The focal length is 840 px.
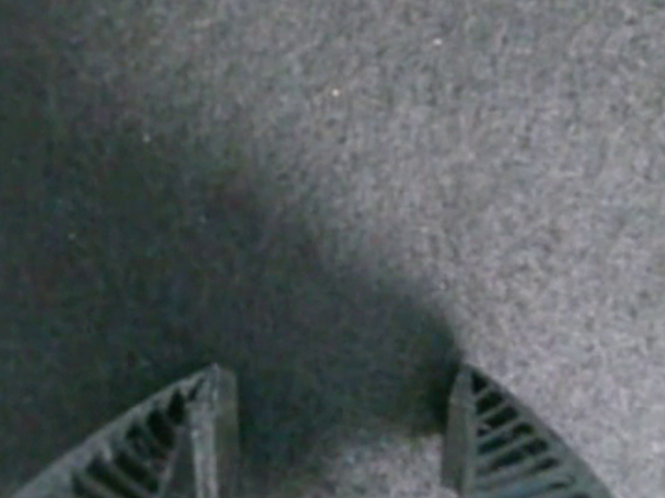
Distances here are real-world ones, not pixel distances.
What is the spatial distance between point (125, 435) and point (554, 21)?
0.302ft

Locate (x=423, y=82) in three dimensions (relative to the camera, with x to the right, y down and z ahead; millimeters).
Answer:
(14, -26, 135)

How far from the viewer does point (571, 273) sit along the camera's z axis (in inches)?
5.40

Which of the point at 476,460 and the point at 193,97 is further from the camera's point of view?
the point at 193,97

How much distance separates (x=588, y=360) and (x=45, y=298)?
8.5 centimetres

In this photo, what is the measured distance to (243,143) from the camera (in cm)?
13.0

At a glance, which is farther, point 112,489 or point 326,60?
point 326,60

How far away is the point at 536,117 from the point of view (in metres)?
0.137

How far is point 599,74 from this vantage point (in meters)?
0.139

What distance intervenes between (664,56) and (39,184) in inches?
3.98

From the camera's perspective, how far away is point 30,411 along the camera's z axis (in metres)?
0.124

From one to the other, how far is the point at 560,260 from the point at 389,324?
0.029m

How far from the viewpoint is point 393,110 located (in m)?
0.134

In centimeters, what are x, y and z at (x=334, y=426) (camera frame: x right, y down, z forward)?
(0.0, 2.7, 12.9)

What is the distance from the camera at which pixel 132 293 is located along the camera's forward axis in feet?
0.417

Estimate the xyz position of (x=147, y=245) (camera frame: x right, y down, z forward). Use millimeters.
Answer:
(-29, -1, 128)

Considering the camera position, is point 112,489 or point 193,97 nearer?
point 112,489

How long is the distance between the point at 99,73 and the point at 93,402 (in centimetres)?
5.1

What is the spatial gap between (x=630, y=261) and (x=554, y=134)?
2.4cm

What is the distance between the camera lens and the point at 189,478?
110 mm

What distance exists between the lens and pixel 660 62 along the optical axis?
0.140 m
